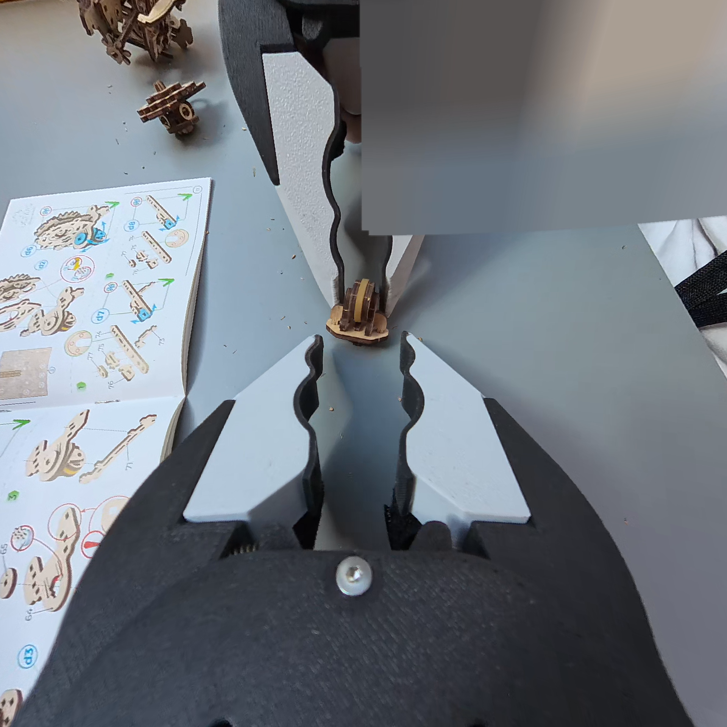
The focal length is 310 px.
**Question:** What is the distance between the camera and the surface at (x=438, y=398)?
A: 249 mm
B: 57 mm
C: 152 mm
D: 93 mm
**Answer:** D

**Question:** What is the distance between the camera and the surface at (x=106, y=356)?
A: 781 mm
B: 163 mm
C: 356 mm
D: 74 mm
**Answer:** B

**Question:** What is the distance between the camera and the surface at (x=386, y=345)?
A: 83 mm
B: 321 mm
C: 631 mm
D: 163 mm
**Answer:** D

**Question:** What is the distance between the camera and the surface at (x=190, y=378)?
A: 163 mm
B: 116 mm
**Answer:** A

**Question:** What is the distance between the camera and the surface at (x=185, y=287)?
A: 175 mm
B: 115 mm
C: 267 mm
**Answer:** A

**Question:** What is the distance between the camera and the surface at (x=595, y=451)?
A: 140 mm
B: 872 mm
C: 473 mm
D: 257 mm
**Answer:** A

